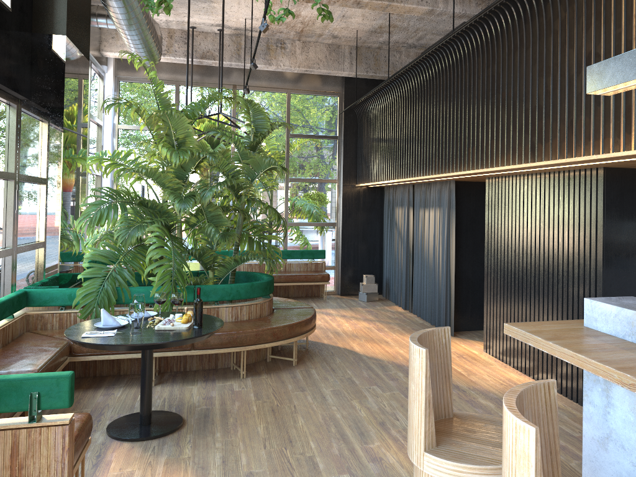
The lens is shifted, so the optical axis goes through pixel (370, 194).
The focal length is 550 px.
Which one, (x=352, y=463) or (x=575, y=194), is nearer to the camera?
(x=352, y=463)

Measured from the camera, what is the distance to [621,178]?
4.55 metres

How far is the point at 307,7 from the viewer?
25.4 feet

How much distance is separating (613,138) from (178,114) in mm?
4312

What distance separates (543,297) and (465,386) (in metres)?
1.12

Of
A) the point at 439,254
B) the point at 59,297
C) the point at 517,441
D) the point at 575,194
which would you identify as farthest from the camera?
the point at 439,254

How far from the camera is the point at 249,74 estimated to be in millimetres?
6877

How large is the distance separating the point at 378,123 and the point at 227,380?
5.00 m

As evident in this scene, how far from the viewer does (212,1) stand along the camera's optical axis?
759 centimetres

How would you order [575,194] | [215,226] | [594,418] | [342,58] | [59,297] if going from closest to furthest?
1. [594,418]
2. [575,194]
3. [59,297]
4. [215,226]
5. [342,58]

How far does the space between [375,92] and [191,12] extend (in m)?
2.97

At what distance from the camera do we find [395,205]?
9488 millimetres

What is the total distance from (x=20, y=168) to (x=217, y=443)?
10.8ft

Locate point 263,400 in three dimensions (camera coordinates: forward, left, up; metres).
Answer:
(4.70, 0.91, -1.76)

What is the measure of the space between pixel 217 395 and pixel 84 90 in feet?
12.1

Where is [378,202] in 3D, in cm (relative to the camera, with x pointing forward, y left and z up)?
(1036, -15, -16)

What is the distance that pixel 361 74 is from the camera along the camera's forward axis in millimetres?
9663

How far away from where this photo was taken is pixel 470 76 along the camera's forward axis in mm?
5804

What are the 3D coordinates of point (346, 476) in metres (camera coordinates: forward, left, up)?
(3.42, 0.14, -1.75)

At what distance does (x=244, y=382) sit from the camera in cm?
518

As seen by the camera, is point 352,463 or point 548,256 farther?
point 548,256

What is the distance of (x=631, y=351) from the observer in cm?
246

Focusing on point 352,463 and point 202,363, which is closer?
point 352,463
